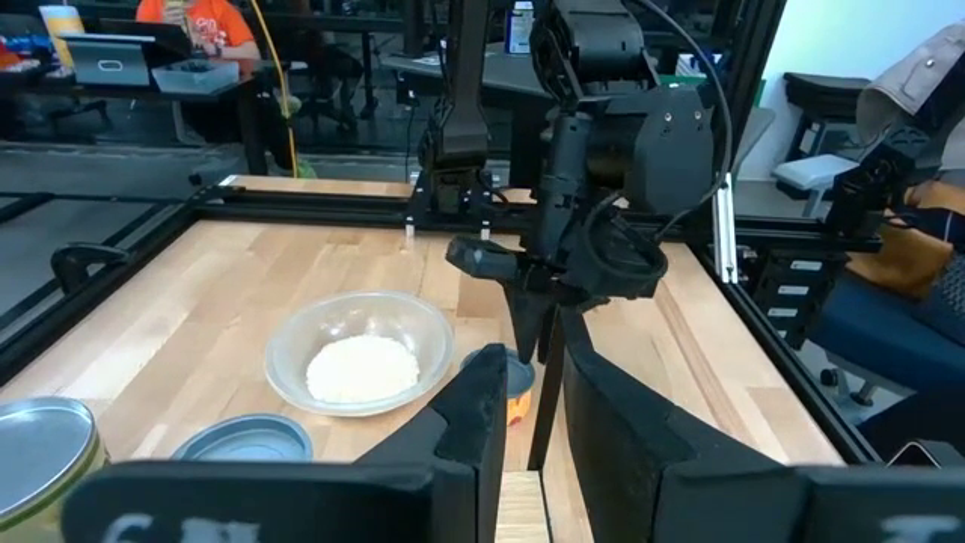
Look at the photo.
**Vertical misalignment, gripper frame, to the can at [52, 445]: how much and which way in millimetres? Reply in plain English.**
A correction of 86mm down.

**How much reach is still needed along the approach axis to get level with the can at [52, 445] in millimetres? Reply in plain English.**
76mm forward.

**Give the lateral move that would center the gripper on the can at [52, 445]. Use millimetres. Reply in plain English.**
200mm left, more or less.

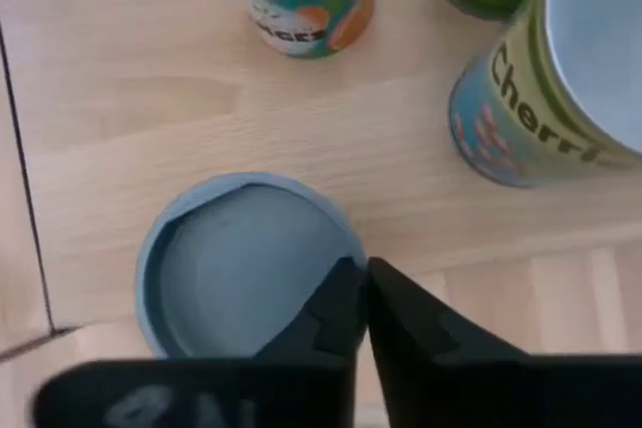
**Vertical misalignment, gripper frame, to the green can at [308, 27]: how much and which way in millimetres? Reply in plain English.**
A correction of 71mm up.

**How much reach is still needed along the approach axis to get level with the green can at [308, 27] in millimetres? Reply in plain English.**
76mm forward.

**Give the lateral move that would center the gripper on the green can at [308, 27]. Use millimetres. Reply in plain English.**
17mm left, more or less.

